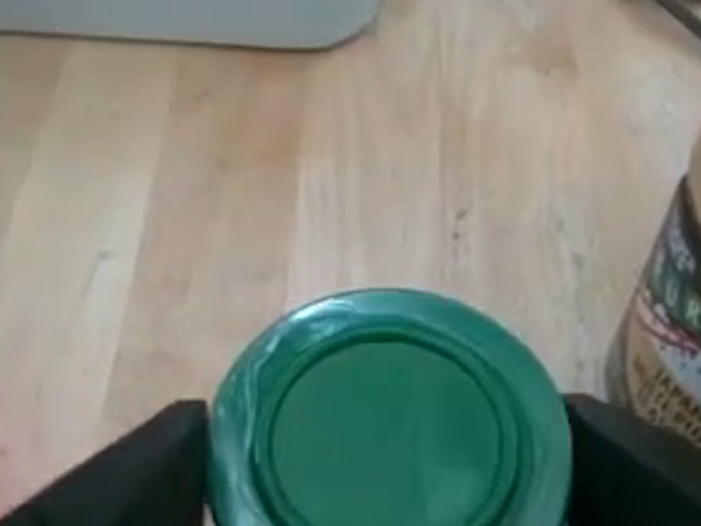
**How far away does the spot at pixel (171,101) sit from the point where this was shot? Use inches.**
Maybe 11.4 in.

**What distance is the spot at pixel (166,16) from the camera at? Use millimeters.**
It's roughly 292 mm from the lens.

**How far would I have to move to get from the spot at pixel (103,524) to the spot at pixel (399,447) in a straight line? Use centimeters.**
3.8 cm

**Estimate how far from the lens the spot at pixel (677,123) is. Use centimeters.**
Maybe 26.9 cm.

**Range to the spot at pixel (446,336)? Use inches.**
4.0 in or so.

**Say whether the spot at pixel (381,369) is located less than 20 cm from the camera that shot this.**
yes

